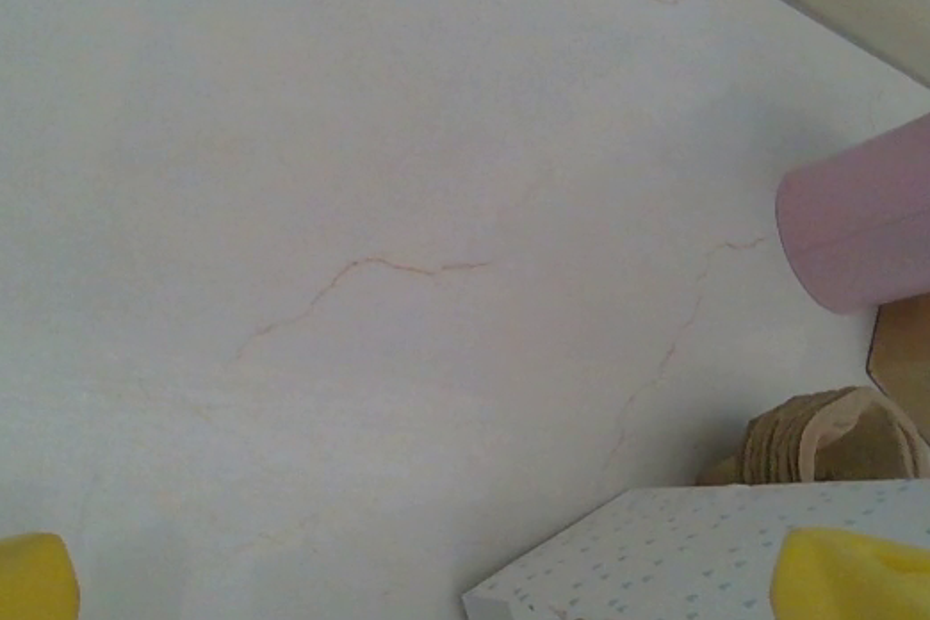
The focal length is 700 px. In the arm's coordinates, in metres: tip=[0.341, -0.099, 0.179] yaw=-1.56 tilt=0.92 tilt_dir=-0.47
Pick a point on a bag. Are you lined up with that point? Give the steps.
Bag: pixel (695, 574)
Going straight down, the gripper lands at: (161, 557)
Offset right in the image ≈ 0.131 m
Offset up in the image ≈ -0.005 m
Image right, in the arm's axes = (cos(yaw), sin(yaw)) = (cos(-1.56), sin(-1.56)) = (0.011, -1.000)
Image up, in the arm's axes = (-sin(yaw), cos(yaw)) = (1.000, 0.011)
Move = offset right × image right + offset up × image up = 0.131 × (0.011, -1.000) + (-0.005) × (1.000, 0.011) = (-0.004, -0.131) m
New position = tip + move = (0.341, -0.099) + (-0.004, -0.131) = (0.337, -0.230) m
Length of the move = √((-0.004)² + (-0.131)²) = 0.131 m
Lined up (within 0.02 m)? 0.131 ≥ 0.02, so no
